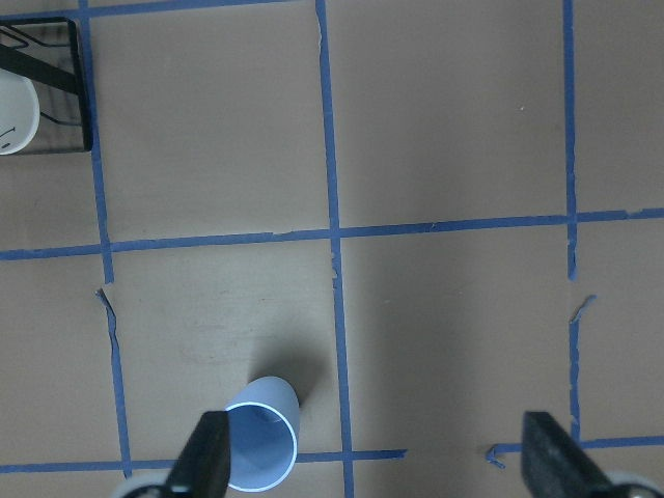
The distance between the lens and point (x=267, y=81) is 48.0 centimetres.
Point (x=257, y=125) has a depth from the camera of 48.4 centimetres.
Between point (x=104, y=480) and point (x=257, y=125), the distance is 41.8 centimetres.
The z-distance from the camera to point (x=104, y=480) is 52.1 centimetres.
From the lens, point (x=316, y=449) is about 51.2 centimetres away.
